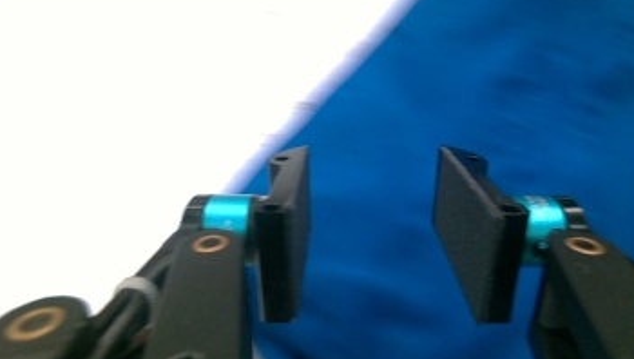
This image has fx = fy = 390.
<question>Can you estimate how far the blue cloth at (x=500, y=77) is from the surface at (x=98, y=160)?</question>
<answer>22.5 centimetres</answer>
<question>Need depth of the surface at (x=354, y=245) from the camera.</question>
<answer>16.5 centimetres</answer>
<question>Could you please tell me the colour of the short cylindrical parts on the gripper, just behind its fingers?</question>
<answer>Turquoise blue</answer>
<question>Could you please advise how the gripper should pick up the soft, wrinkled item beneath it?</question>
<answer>Please pinch a raised fold gently between the fingers and lift slowly so that it doesn't snag.</answer>
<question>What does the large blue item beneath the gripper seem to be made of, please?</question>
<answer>Fabric</answer>
